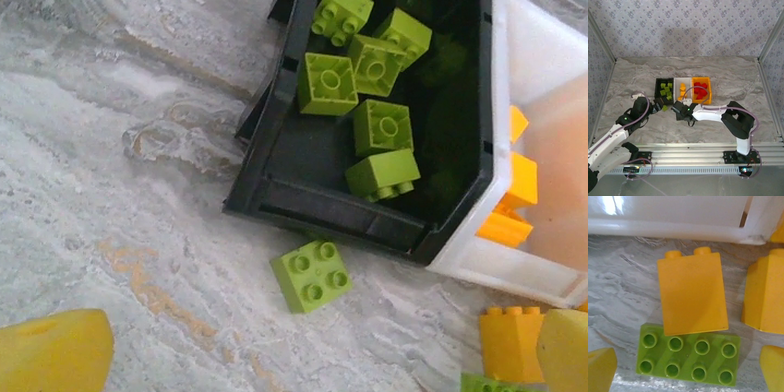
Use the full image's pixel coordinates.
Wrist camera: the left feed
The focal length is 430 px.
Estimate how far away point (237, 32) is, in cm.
27.3
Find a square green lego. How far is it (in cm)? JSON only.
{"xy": [311, 276], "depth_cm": 22.3}
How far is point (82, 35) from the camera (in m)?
0.230
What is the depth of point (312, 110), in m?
0.264
